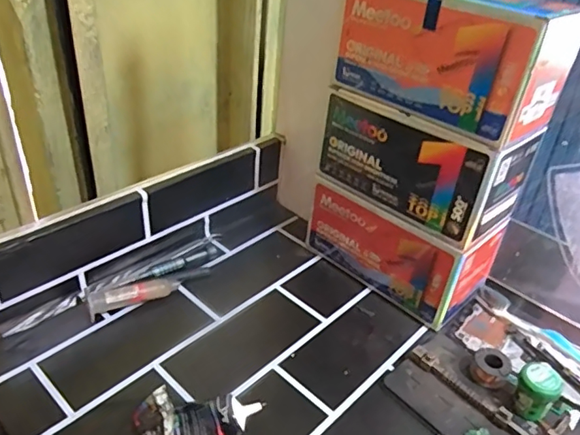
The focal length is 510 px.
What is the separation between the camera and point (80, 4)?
2.393ft

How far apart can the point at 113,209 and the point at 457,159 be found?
1.021 ft

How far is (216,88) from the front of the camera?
1.058m

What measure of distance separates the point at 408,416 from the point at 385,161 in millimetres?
220

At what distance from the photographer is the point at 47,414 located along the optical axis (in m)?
0.403

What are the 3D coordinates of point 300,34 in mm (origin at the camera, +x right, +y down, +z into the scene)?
(11, -193, 544)

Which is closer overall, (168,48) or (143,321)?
(143,321)

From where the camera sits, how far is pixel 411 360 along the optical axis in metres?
0.462

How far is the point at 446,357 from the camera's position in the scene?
470 millimetres

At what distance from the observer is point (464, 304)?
53.7 centimetres

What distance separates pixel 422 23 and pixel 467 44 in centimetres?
4.3

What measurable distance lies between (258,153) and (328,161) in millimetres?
110

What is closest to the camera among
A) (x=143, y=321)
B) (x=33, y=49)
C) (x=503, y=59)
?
(x=503, y=59)

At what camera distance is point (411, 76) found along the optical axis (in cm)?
43.1

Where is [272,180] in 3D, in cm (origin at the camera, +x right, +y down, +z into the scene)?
(-2.2, -4.6, 64.0)

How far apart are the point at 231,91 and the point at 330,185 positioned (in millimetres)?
598

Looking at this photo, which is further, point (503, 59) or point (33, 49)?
point (33, 49)

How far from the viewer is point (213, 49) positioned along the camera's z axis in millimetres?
1026

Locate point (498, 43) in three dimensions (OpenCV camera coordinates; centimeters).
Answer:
(15.1, -12.6, 37.7)

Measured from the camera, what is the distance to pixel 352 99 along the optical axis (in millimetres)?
483

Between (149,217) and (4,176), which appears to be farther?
(4,176)

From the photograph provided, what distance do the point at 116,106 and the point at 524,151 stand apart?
24.90 inches

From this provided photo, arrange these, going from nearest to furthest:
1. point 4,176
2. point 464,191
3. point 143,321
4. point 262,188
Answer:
1. point 464,191
2. point 143,321
3. point 262,188
4. point 4,176
